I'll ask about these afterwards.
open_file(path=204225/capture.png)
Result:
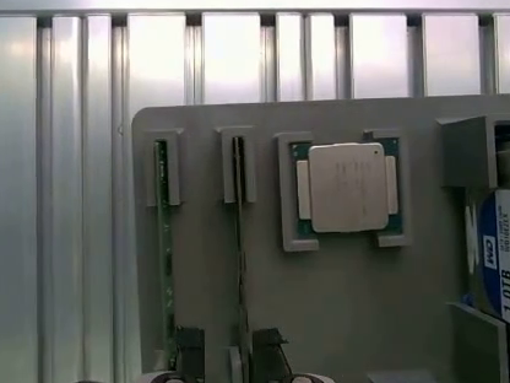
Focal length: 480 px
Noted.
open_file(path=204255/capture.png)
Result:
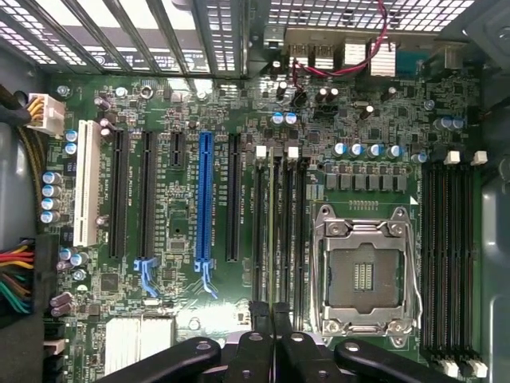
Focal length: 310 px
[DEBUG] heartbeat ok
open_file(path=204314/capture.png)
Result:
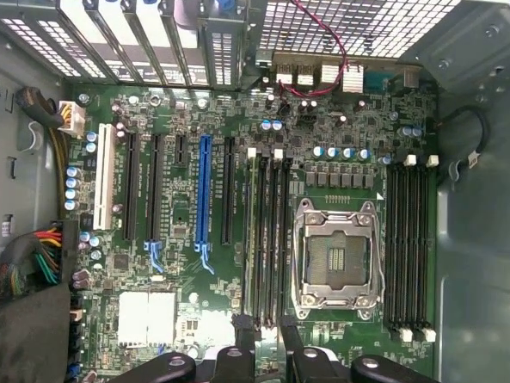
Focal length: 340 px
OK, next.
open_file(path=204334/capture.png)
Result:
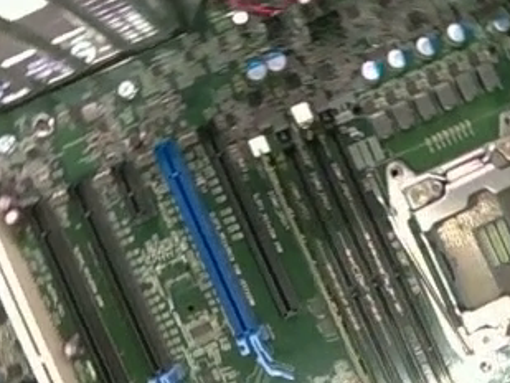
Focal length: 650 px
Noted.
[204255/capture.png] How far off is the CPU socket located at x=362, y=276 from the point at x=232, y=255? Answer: 9.6 cm
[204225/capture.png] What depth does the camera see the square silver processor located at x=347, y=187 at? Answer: 24.1 cm
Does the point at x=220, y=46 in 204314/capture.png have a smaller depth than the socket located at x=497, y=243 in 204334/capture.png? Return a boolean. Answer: True
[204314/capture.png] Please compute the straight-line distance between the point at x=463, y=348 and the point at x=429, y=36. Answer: 23.9 cm
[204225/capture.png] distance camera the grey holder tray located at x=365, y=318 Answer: 25.9 cm
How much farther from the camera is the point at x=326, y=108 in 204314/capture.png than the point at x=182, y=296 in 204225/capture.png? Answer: 6.0 cm
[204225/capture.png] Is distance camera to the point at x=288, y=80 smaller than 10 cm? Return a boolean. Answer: False
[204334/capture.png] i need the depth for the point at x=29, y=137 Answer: 30.4 cm
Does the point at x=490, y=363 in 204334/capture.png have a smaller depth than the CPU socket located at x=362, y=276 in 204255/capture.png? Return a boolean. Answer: False
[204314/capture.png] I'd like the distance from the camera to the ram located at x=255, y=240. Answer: 29.2 cm
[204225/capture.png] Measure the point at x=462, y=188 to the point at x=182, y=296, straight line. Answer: 15.6 cm
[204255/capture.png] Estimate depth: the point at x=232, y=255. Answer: 22.3 cm
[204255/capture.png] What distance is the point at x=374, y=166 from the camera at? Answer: 23.1 cm
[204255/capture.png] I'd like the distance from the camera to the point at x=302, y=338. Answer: 10.1 cm
